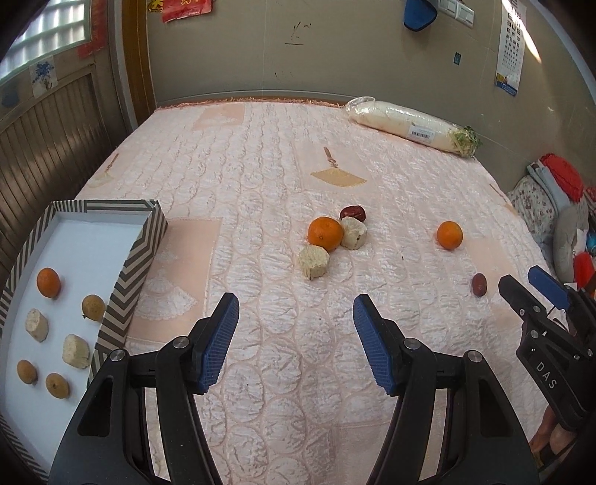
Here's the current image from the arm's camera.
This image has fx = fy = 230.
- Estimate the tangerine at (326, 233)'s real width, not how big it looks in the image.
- It measures about 33 millimetres.
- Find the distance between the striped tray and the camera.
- Its depth is about 158 millimetres.
